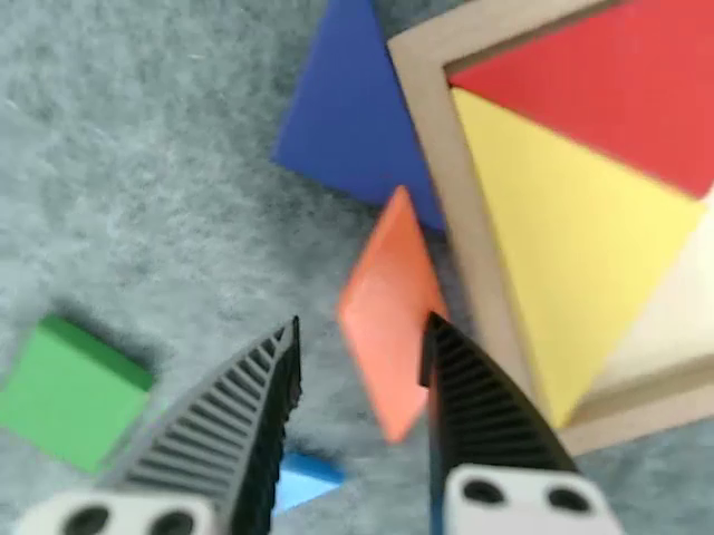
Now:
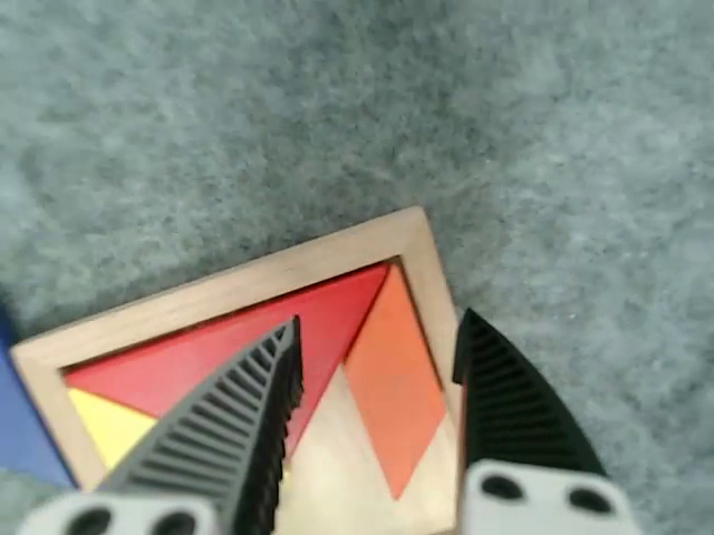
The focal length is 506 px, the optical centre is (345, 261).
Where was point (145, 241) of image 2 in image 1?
out of view
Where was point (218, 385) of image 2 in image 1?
on the gripper
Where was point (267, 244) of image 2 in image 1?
out of view
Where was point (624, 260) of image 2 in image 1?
out of view
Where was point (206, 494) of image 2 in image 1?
on the gripper
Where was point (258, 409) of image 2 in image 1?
on the gripper
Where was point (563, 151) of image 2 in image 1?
out of view
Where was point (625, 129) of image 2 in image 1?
out of view
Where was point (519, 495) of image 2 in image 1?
on the gripper
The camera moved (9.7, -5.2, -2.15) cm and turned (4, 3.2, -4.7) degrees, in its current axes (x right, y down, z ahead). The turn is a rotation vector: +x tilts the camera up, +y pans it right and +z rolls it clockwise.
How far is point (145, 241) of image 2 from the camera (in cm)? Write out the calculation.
Same point in image 1: out of view, so can't triangulate
Depth by eye ≈ 12.2 cm
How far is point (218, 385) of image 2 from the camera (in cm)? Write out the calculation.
Same point in image 1: it moves with the camera, so can't triangulate
Depth by eye ≈ 9.7 cm
